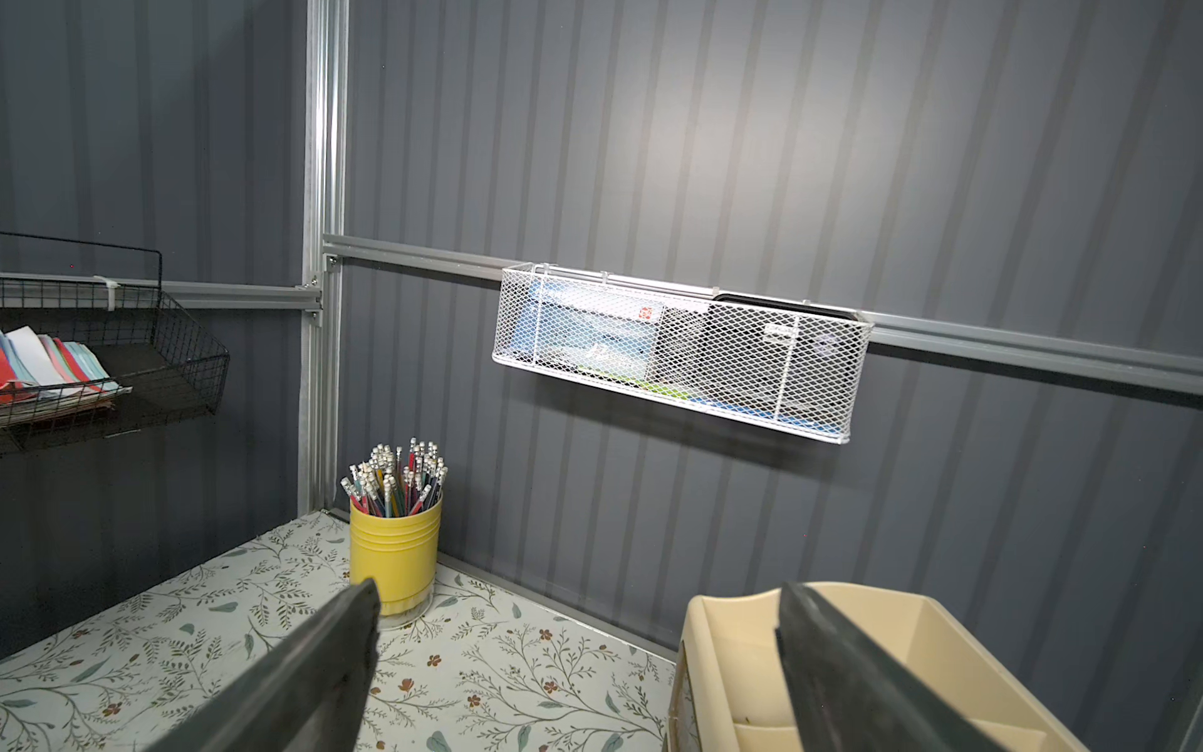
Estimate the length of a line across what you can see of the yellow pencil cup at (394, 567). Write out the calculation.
Physical size ≈ 12.5 cm
Edge pixels: (393, 614), (396, 517)
Size in the image = sqrt((396 - 393)^2 + (614 - 517)^2) = 97 px
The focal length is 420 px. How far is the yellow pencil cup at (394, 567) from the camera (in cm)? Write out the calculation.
Depth = focal length * physical size / size in the image = 420 * 12.5 / 97 = 54.1 cm
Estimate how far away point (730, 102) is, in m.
0.483
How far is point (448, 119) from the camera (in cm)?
61.0
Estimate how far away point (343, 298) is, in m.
0.742
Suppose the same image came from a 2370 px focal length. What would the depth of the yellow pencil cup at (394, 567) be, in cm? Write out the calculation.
Depth = focal length * physical size / size in the image = 2370 * 12.5 / 97 = 305.4 cm
